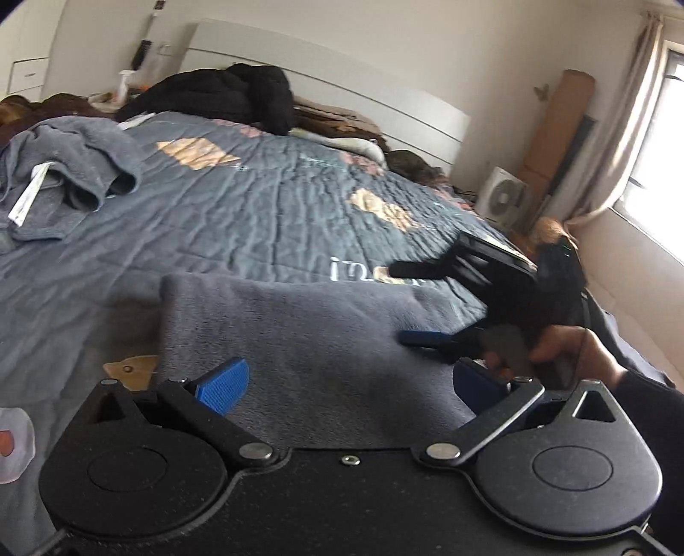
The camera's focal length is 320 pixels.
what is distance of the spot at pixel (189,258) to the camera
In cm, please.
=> approximately 36.0cm
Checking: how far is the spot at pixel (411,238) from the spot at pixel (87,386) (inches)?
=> approximately 28.4in
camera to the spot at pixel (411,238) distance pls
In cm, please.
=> approximately 77.5cm
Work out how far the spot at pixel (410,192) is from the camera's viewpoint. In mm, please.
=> approximately 1195mm
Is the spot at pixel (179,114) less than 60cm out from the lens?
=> no
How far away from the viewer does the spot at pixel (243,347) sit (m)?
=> approximately 0.228m
